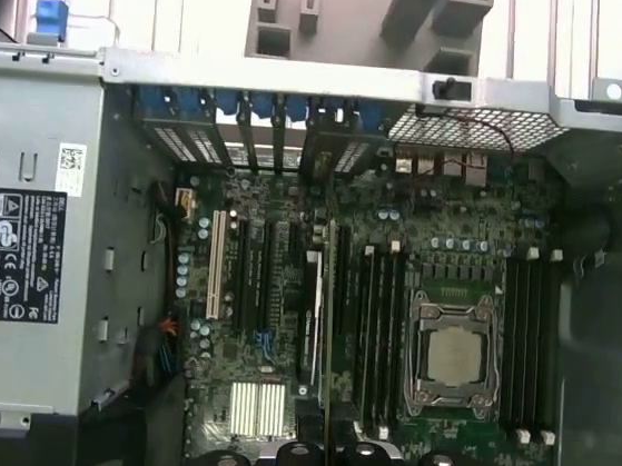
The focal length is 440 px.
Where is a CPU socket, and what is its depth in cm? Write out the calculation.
Location: (451, 340)
Edges: (450, 406), (455, 306)
Size in pixels = √((455 − 450)² + (406 − 306)²) = 100 px
Actual size ≈ 8.2 cm
Depth = focal length × actual size ÷ size in pixels = 440 × 8.2 ÷ 100 = 36.1 cm
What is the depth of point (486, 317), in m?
0.363
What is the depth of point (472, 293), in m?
0.367
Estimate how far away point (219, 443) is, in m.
0.354
